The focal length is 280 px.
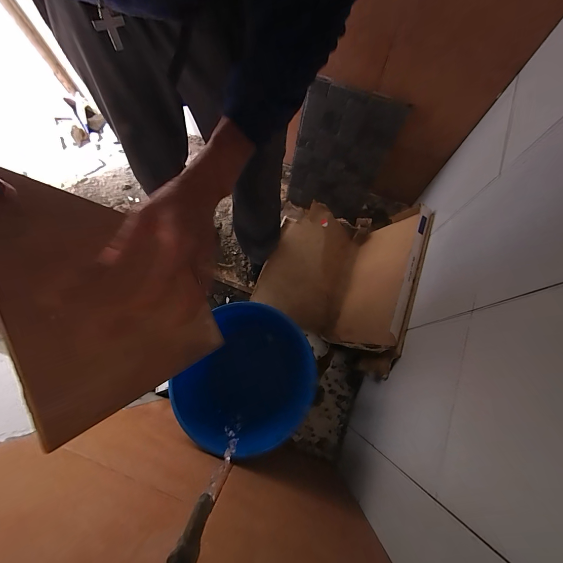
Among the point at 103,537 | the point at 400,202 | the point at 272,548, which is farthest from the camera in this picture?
the point at 400,202

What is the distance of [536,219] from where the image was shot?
52.8 cm

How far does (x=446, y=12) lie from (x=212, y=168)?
2.448 feet

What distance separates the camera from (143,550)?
293 mm

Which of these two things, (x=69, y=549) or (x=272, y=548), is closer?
(x=69, y=549)

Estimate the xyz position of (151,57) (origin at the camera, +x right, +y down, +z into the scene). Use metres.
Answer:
(-0.208, -0.358, 0.451)

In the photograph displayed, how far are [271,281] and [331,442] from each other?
1.818 ft

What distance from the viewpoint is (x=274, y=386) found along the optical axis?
654 mm

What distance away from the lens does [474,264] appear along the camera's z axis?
69.6 centimetres

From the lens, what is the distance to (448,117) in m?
0.769

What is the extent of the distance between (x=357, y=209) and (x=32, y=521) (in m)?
1.080

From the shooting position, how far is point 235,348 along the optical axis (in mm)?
686

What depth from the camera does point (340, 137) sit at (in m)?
0.915

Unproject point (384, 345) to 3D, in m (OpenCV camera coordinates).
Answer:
(0.273, 0.170, 0.746)

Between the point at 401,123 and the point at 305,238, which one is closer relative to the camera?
the point at 401,123

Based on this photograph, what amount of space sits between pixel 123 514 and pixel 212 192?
39.3cm

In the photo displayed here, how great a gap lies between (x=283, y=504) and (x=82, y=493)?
12.92 inches

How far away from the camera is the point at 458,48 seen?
0.658 m

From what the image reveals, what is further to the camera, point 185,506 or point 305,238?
point 305,238

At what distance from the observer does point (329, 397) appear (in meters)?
0.943

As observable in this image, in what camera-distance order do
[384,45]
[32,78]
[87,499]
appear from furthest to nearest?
[32,78] > [384,45] > [87,499]

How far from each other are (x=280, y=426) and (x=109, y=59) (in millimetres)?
733

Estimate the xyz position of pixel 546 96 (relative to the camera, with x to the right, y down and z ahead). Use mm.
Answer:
(493, -345, 524)
